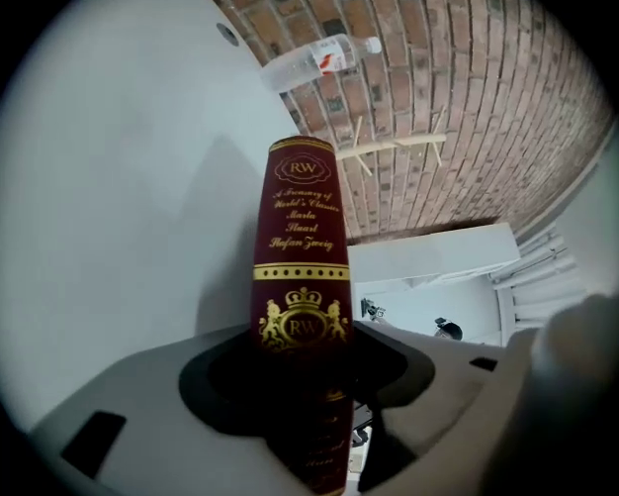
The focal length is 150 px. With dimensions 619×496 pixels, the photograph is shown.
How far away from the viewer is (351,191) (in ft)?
1.948

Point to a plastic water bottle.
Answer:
(320, 57)

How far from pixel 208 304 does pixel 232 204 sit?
89 millimetres

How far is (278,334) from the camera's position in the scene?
2.88 inches

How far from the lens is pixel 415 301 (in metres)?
1.639

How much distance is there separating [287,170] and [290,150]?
0.019 meters

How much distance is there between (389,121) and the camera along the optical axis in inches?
12.45

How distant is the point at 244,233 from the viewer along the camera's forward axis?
0.140 m

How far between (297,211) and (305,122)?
40.9cm

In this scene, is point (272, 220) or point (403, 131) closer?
point (272, 220)

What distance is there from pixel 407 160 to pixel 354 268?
0.629 metres

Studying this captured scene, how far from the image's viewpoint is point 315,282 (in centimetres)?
7.9

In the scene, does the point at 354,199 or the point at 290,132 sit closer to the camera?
the point at 290,132

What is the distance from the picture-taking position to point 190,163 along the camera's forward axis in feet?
0.287

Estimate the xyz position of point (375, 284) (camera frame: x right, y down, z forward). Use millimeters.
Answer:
(658, 365, 1401)

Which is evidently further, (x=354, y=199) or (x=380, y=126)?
(x=354, y=199)

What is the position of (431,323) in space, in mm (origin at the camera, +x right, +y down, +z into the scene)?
(1552, 945, 1463)

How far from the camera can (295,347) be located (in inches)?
2.80
